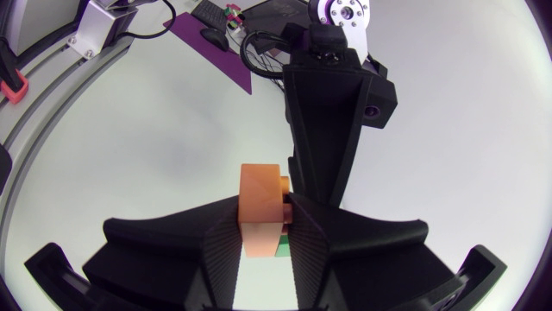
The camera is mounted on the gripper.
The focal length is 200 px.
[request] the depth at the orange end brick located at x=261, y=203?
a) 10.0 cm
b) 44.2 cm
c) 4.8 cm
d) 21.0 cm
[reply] a
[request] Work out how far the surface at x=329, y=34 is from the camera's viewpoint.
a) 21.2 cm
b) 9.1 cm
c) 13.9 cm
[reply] b
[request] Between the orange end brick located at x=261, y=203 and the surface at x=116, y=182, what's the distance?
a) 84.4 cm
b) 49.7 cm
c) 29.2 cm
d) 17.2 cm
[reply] d
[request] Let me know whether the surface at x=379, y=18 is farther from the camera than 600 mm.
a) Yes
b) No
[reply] a
